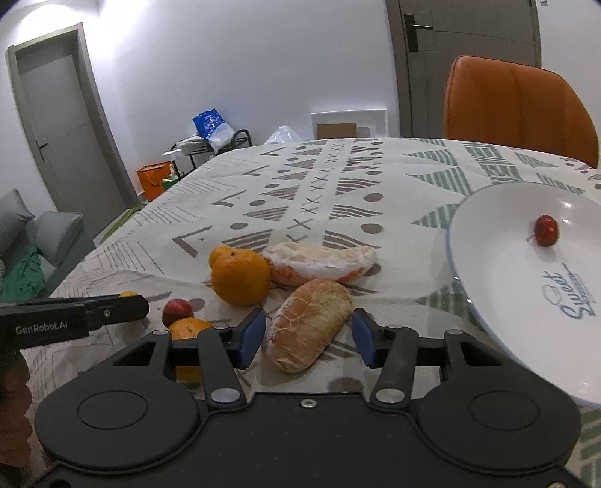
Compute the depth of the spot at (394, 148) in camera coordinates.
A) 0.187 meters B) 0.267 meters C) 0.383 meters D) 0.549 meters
C
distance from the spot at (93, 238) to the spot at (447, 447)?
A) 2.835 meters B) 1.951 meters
A
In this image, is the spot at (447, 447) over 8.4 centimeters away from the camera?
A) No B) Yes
A
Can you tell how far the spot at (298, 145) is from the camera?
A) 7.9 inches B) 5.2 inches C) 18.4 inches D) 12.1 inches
C
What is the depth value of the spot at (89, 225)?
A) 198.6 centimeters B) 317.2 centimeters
A
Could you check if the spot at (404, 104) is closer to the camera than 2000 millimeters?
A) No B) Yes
B
